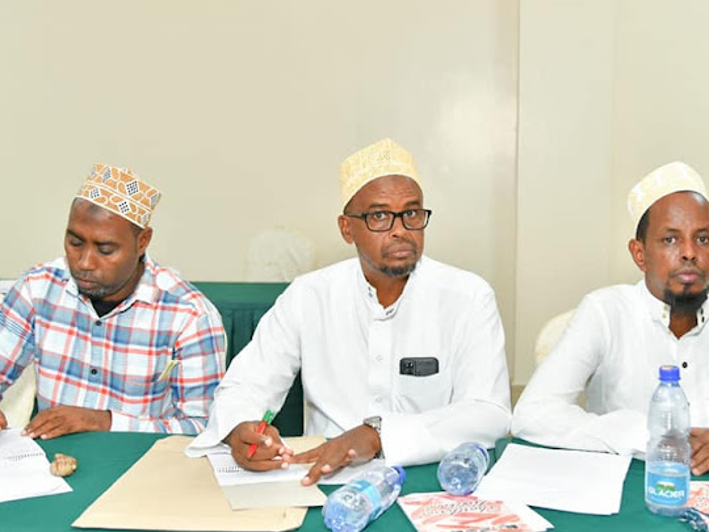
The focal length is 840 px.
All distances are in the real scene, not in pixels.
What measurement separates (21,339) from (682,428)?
1924 millimetres

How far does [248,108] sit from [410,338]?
3597mm

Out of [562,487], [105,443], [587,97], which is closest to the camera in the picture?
[562,487]

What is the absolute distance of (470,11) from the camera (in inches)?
217

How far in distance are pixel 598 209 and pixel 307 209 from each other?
1.94 m

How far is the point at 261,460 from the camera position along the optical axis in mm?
1932

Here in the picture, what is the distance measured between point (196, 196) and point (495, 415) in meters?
4.05

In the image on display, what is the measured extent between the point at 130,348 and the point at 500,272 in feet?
11.7

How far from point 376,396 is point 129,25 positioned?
415cm

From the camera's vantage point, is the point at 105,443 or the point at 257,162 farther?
the point at 257,162

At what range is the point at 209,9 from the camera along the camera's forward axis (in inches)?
224

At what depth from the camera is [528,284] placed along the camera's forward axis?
17.3 ft

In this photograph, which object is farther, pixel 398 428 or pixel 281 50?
pixel 281 50

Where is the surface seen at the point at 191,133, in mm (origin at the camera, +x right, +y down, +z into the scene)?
(-1122, -912, 5804)

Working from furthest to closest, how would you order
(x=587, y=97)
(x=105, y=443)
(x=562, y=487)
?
(x=587, y=97), (x=105, y=443), (x=562, y=487)

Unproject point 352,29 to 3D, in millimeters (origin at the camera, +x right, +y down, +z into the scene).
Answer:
(-12, -1588, 5622)

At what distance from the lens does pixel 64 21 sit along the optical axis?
5819 mm

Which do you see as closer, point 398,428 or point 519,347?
point 398,428

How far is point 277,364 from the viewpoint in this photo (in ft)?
8.26

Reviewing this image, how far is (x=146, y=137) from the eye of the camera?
584 centimetres

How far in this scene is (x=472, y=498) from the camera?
175 cm

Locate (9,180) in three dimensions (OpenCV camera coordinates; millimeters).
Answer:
(-2425, -602, 6000)

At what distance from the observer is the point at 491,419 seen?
2.17 meters
